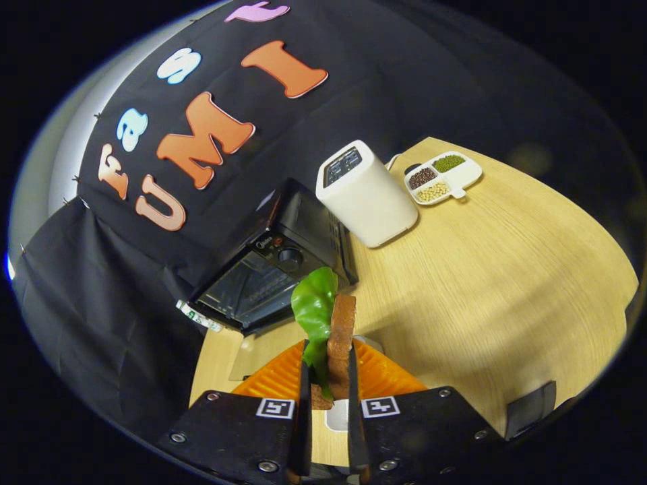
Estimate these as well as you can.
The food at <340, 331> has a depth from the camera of 12.7cm.
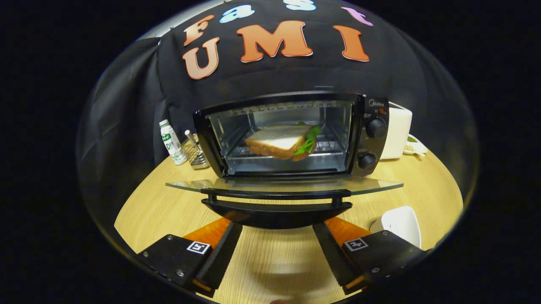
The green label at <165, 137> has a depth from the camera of 34.2cm.
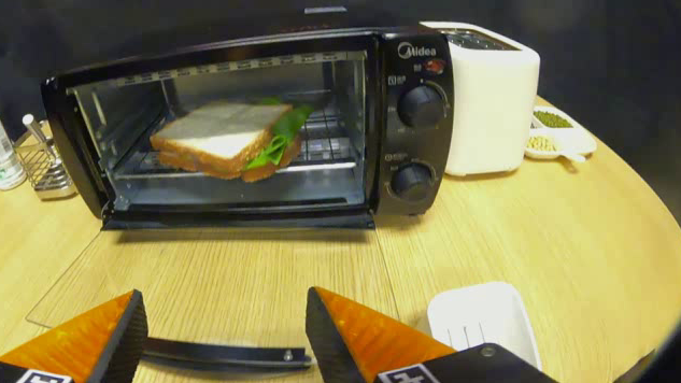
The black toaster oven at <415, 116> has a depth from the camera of 24.2cm.
